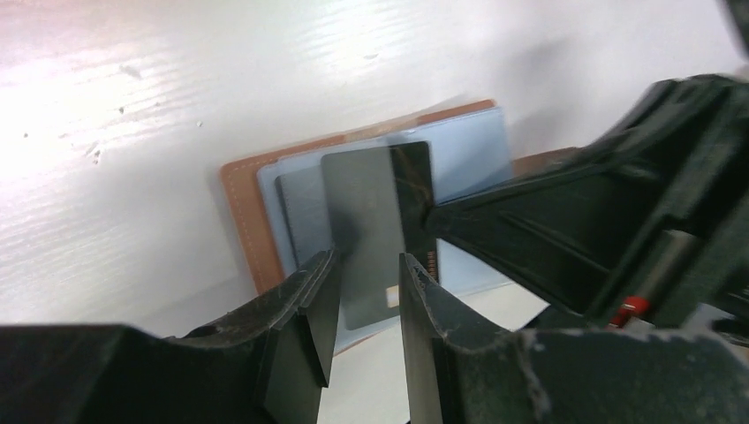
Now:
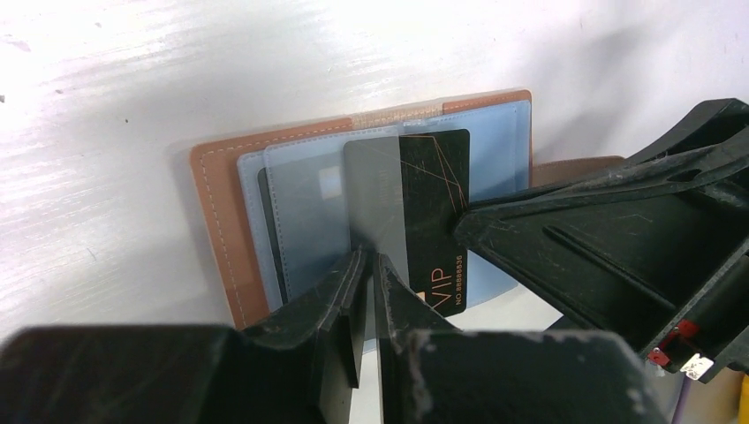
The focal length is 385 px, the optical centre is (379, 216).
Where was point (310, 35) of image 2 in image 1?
[310, 69]
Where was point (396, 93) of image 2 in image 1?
[384, 109]
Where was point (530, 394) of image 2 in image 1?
on the gripper
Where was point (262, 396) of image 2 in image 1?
on the gripper
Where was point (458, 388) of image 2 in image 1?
on the gripper
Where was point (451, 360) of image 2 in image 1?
on the gripper
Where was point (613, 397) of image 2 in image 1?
on the gripper
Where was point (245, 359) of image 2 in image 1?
on the gripper
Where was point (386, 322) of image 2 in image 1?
on the gripper
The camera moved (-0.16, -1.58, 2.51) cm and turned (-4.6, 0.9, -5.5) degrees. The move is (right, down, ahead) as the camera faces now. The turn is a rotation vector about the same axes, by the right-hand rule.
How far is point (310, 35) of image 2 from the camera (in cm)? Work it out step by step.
In image 1: (310, 69)
Lens distortion: small
With the camera's turn undone = (310, 69) rotated by (4.6, -0.9, 5.5) degrees = (318, 25)
Parallax in y = 25 - 35 = -10 px
Pixels from centre = 25 - 216 = -191 px
Depth = (focal length * move down - pixels from centre * move ahead) / parallax = (385 * (-1.58) - (-191) * 2.51) / (-10) = (-608.3 - (-479.41)) / (-10) = -128.89 / (-10) = 12.9 cm
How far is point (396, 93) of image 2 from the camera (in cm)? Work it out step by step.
In image 1: (384, 109)
Lens distortion: small
With the camera's turn undone = (384, 109) rotated by (4.6, -0.9, 5.5) degrees = (390, 76)
Parallax in y = 76 - 93 = -17 px
Pixels from centre = 76 - 216 = -140 px
Depth = (focal length * move down - pixels from centre * move ahead) / parallax = (385 * (-1.58) - (-140) * 2.51) / (-17) = (-608.3 - (-351.4)) / (-17) = -256.9 / (-17) = 15.1 cm
